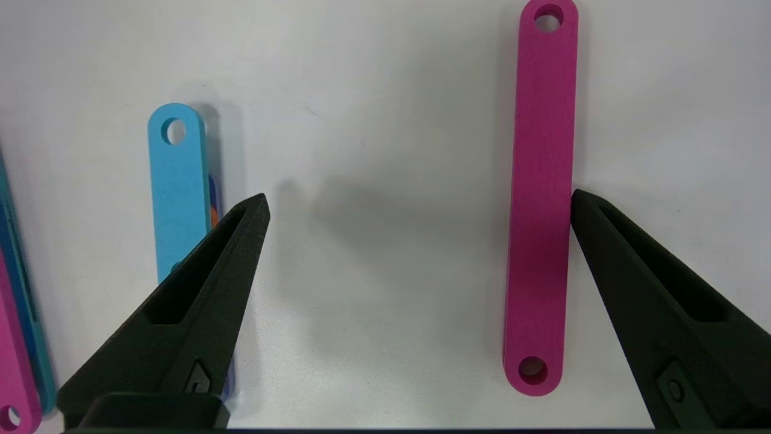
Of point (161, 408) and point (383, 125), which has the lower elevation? point (383, 125)
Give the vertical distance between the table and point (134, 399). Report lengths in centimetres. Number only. 8.1
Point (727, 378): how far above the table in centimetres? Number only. 6.3
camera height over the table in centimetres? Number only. 13.6
